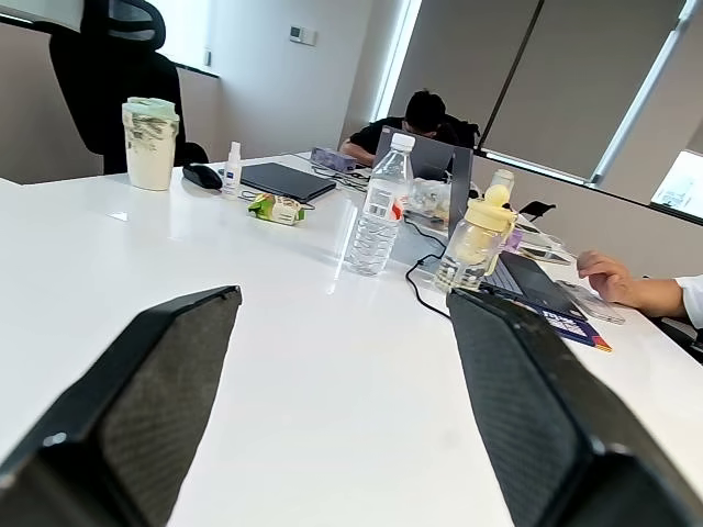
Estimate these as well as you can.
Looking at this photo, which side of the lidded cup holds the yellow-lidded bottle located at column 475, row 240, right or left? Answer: right
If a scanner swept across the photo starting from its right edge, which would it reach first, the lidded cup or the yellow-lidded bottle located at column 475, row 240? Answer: the yellow-lidded bottle
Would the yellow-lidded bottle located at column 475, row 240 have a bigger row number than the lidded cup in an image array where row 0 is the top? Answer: yes
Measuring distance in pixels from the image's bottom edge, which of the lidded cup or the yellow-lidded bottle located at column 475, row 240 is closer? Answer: the yellow-lidded bottle
